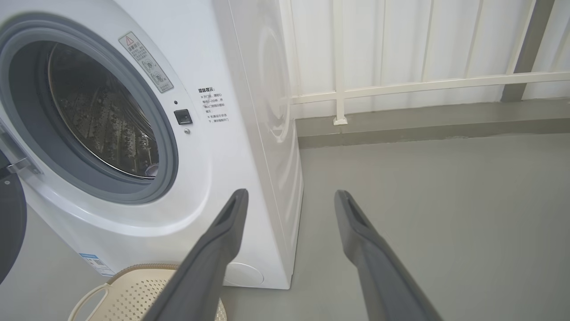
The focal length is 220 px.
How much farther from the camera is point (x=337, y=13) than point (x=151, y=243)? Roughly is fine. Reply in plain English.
Looks like 351 mm.
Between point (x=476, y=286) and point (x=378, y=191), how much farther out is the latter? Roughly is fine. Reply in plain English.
Point (x=378, y=191) is 310 mm farther back.
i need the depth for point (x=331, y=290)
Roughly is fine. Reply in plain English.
Approximately 494 mm.
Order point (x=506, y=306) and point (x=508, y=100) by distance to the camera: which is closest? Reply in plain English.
Point (x=506, y=306) sits closer.
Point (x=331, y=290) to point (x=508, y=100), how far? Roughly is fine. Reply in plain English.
Approximately 1253 mm.
